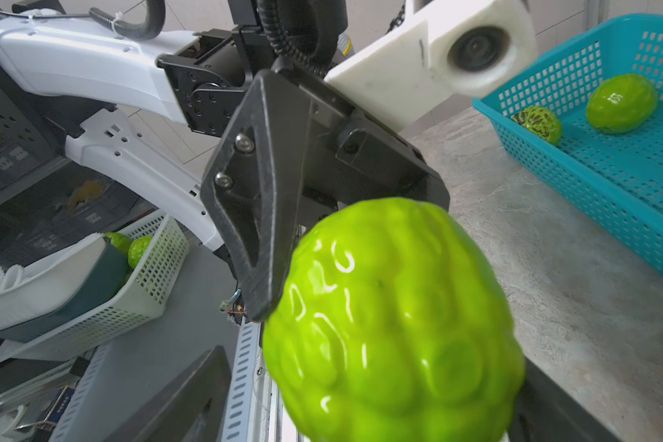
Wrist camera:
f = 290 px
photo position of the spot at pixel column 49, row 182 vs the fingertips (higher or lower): Higher.
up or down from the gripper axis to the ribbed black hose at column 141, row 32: Up.
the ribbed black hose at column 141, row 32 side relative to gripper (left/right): Left.
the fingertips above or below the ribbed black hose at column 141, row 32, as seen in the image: Below.
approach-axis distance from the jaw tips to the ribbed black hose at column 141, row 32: 7 in.
